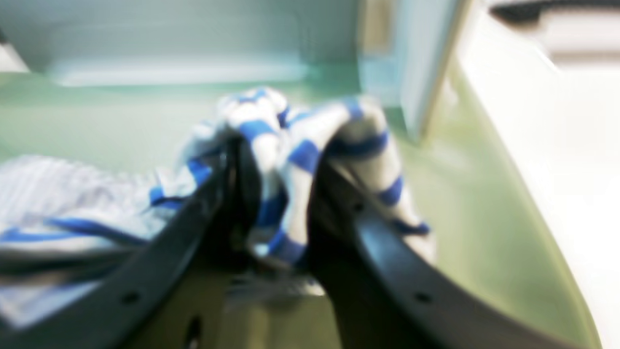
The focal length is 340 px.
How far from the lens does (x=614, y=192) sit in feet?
1.379

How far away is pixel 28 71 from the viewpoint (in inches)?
27.17

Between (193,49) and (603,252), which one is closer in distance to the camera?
(603,252)

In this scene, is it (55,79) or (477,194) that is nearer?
(477,194)

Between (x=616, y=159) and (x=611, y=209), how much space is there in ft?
0.320

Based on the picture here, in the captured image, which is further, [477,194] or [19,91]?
[19,91]

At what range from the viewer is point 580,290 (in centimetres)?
33.6

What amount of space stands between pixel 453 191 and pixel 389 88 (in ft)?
0.796

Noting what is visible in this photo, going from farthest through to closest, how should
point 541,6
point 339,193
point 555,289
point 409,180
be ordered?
point 541,6, point 409,180, point 555,289, point 339,193

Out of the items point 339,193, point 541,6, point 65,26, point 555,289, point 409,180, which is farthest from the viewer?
point 541,6

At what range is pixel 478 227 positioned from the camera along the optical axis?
386 mm

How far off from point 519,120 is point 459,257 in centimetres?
27.6

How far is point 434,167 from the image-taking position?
455 mm

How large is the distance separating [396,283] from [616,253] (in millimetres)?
425

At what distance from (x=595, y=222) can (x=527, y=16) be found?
558mm

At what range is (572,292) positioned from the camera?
331mm

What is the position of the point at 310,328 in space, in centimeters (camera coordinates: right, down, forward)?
(0.0, 14.2, 30.7)

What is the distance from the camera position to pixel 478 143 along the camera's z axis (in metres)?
0.482

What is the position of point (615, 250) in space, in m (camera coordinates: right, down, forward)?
(0.310, 0.077, 0.367)

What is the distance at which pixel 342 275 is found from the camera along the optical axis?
0.081m

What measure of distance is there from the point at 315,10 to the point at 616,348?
0.593m

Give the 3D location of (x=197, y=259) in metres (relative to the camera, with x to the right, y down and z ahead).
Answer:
(-0.024, 0.018, 0.070)

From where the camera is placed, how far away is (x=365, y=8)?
614 millimetres
